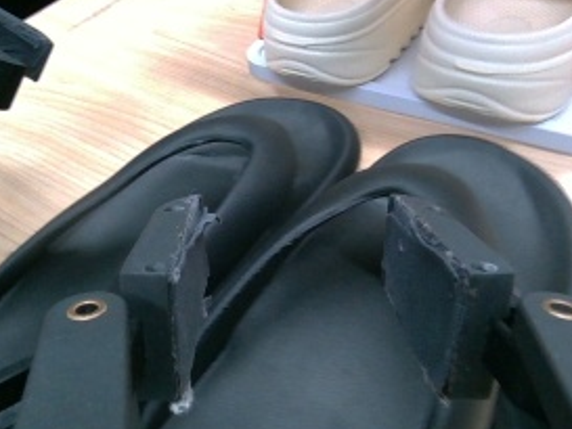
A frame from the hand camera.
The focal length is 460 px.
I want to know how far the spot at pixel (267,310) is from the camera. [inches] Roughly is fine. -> 8 inches.
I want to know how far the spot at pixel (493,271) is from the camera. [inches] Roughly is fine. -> 3 inches.
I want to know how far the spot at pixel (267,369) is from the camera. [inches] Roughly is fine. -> 7 inches.
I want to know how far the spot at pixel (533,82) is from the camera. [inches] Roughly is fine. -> 9 inches.
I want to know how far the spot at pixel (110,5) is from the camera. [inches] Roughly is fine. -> 18 inches.
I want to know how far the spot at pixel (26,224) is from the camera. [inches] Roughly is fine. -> 10 inches.
